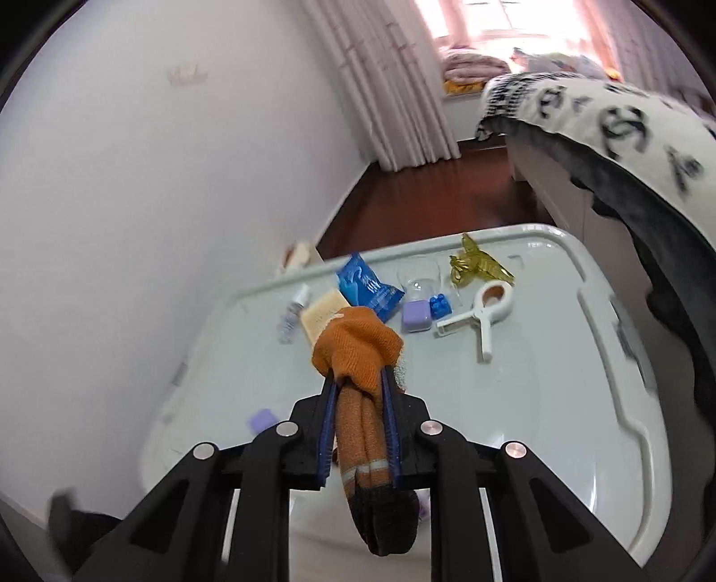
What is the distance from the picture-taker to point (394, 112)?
4.695 ft

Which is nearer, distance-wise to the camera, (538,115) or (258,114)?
(538,115)

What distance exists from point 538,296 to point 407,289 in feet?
0.514

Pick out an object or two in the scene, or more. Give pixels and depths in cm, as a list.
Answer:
- white table (537,394): 18.9 cm

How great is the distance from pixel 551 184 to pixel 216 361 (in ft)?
3.143

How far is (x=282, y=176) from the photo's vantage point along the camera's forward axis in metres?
0.983

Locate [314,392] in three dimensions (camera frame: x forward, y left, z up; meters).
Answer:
(0.286, 0.051, -0.090)

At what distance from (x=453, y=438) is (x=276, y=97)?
1.363 meters

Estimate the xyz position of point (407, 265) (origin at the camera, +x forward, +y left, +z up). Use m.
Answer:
(0.374, -0.063, 0.061)

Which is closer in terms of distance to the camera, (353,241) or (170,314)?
(170,314)

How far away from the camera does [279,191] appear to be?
38.26 inches

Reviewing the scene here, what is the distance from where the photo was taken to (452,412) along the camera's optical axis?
0.701 ft

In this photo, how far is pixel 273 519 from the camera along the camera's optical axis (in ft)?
0.141

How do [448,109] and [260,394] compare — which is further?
[448,109]

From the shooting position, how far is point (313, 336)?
32.7 cm

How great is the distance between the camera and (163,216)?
0.537 m

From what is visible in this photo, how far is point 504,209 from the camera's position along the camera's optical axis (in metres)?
1.045

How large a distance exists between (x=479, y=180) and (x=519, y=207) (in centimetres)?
40.3
